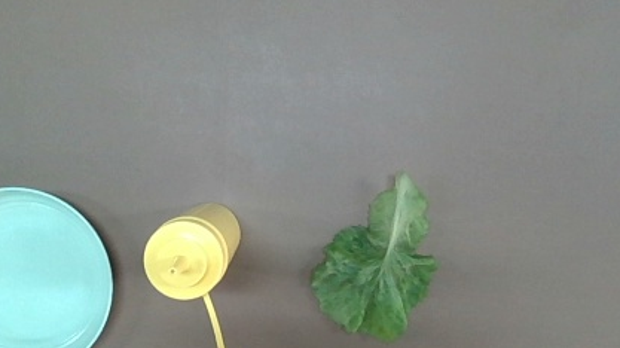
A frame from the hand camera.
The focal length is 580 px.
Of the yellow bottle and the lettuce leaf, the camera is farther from the lettuce leaf.
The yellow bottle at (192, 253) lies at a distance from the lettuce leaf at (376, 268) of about 8.7 inches.
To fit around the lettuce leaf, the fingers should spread 5.5 inches.
